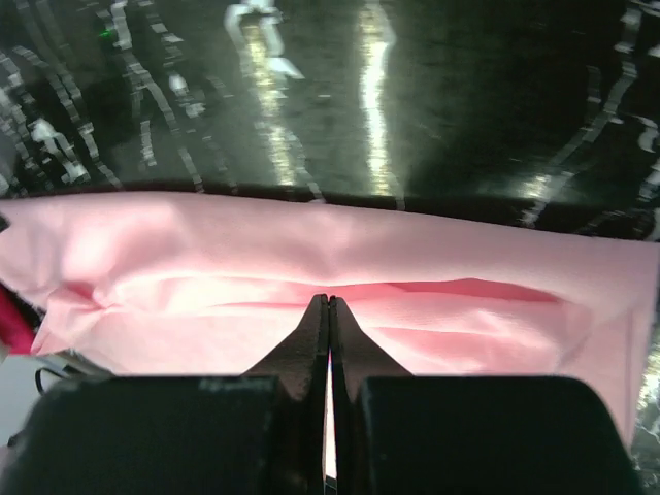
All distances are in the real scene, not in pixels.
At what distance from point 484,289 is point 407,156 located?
0.06 meters

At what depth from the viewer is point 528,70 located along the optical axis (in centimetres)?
11.4

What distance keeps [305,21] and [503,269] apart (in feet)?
0.36

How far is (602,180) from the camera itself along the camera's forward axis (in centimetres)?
12.2

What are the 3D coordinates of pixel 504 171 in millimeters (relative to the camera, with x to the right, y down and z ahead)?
(57, -27, 135)

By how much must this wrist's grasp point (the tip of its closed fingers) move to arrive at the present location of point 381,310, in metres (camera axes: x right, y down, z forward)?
(0.022, 0.006, 0.023)

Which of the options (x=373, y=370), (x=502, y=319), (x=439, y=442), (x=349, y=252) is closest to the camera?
(x=439, y=442)

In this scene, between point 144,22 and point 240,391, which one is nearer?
point 240,391

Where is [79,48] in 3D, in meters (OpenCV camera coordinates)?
(-0.122, -0.097, 0.192)

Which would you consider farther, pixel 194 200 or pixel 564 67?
pixel 194 200

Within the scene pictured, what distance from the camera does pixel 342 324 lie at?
0.366ft

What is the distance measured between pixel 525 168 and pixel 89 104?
0.22 m

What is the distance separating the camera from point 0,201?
1.158ft

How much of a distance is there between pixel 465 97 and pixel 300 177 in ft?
0.26

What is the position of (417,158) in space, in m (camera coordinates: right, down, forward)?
(0.030, -0.034, 0.147)

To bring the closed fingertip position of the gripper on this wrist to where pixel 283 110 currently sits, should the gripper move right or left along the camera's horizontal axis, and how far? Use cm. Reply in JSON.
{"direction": "left", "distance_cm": 1.9}

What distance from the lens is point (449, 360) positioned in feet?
0.59

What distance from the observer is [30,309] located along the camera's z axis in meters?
0.56

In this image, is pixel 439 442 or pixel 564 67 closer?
pixel 439 442

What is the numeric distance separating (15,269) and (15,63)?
0.28 metres

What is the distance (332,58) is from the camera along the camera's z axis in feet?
0.45

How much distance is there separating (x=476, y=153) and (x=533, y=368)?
0.09 m

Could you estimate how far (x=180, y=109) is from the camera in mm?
186

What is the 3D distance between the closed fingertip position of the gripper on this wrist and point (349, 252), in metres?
0.03

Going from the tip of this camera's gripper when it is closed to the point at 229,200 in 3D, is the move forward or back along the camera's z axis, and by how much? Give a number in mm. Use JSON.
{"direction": "forward", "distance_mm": 51}

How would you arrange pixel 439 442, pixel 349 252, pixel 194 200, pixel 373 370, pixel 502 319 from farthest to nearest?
pixel 194 200 > pixel 349 252 > pixel 502 319 > pixel 373 370 > pixel 439 442

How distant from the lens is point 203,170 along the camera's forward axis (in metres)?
0.20
